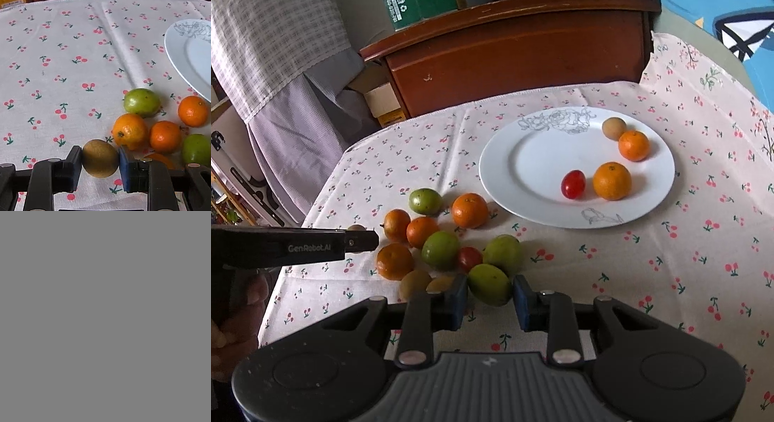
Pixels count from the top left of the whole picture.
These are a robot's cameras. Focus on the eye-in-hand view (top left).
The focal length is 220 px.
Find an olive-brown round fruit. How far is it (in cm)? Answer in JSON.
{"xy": [100, 159], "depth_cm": 13.3}
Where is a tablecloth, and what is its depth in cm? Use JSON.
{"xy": [42, 59], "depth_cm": 25.7}
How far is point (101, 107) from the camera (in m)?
0.219
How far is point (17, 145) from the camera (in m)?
0.183
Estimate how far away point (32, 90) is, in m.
0.225
